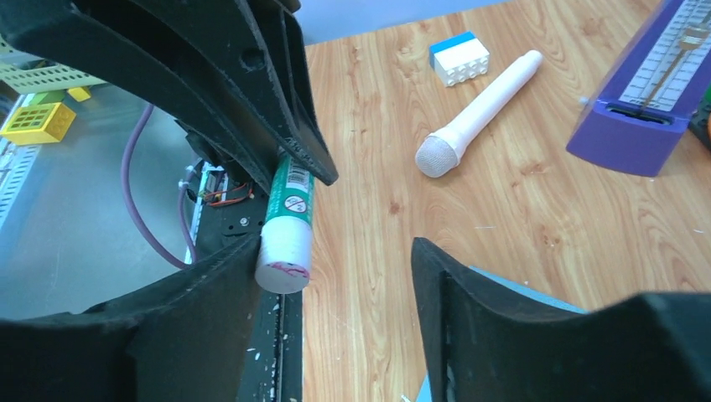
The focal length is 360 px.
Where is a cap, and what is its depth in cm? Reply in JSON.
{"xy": [285, 251], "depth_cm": 12.6}
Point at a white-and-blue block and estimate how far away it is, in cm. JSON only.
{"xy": [459, 59], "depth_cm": 49.3}
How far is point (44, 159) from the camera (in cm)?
61.7
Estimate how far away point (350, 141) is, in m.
0.502
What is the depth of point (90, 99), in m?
0.680
